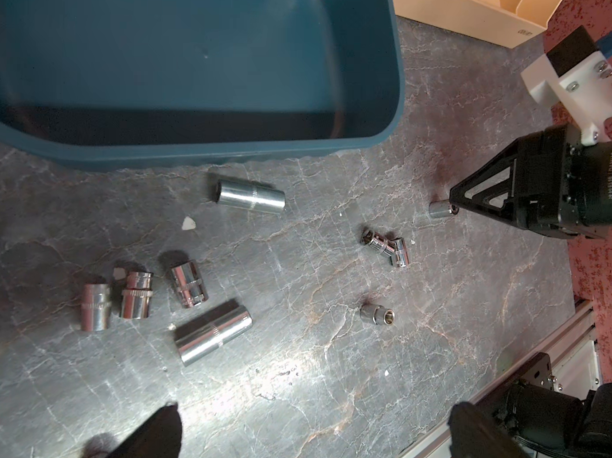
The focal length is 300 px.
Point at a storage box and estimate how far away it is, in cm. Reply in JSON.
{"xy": [461, 9], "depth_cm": 31.7}
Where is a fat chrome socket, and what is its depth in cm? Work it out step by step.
Pixel: (139, 280)
Endpoints: (136, 318), (138, 272)
Size in the image = sqrt((138 - 136)^2 + (318 - 272)^2) = 46 px
Real size: about 2.5 cm
Depth = focal length * real size / size in the image = 300 * 2.5 / 46 = 16.3 cm
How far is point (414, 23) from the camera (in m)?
0.328
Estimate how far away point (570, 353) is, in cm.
50.0
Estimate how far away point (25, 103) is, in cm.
15.5
